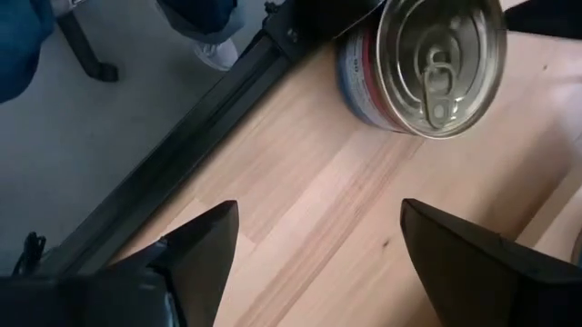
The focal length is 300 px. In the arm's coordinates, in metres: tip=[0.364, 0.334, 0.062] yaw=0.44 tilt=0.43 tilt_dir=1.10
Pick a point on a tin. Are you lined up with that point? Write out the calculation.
Tin: at (421, 57)
Where the gripper would land: (266, 183)
Offset right in the image: about 0.067 m
Offset up in the image: about 0.067 m
Image right, in the arm's axes = (cos(yaw), sin(yaw)) = (cos(0.44), sin(0.44)) = (0.905, 0.426)
Image up, in the arm's axes = (-sin(yaw), cos(yaw)) = (-0.426, 0.905)
Move = offset right * image right + offset up * image up = 0.067 * (0.905, 0.426) + 0.067 * (-0.426, 0.905) = (0.032, 0.089) m
Goal = tip + move = (0.364, 0.334) + (0.032, 0.089) = (0.396, 0.423) m
Distance to move = sqrt(0.032^2 + 0.089^2) = 0.095 m
Lined up (within 0.02 m)? 0.095 >= 0.02, so no
